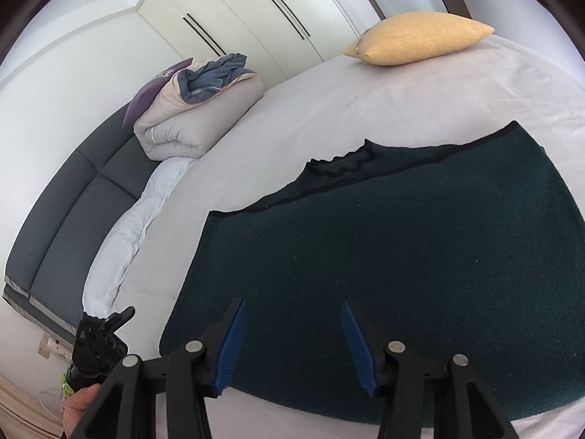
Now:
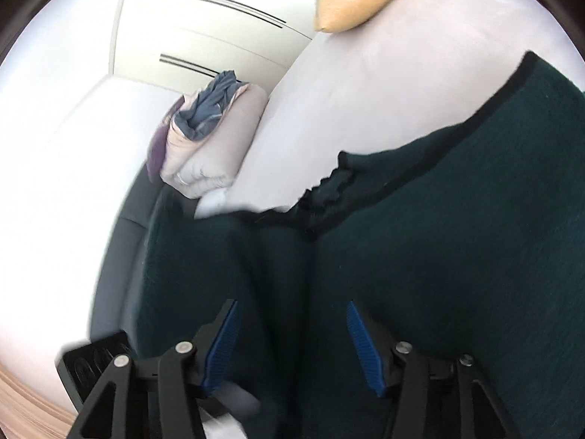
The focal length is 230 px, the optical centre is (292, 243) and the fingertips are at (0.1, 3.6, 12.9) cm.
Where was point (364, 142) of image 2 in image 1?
[382, 140]
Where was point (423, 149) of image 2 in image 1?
[434, 150]
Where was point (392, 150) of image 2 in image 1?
[408, 148]
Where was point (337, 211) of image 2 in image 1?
[352, 177]
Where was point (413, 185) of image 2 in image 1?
[426, 167]
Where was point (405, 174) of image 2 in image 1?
[417, 162]
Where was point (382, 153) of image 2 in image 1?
[400, 148]
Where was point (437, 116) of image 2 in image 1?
[442, 139]
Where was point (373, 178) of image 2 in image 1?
[388, 161]
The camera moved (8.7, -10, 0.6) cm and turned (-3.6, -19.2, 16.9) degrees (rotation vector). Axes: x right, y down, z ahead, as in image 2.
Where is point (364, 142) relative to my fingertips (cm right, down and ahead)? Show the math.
In image 1: (382, 140)
Lens distortion: too large to triangulate
Estimated depth ≈ 22.5 cm
Right of the camera ≈ 7.9 cm
Down from the camera ≈ -11.1 cm
From the fingertips = (right, down, depth) − fingertips = (7.9, -11.1, 22.5) − (0.1, 3.6, 12.9) = (7.8, -14.7, 9.6) cm
Between the fingers? no
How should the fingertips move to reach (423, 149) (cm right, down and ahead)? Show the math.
In image 1: (434, 150)
Lens distortion: too large to triangulate
Estimated depth ≈ 13.5 cm
Right of the camera ≈ 9.4 cm
Down from the camera ≈ -6.8 cm
From the fingertips = (right, down, depth) − fingertips = (9.4, -6.8, 13.5) − (0.1, 3.6, 12.9) = (9.3, -10.4, 0.6) cm
Between the fingers? no
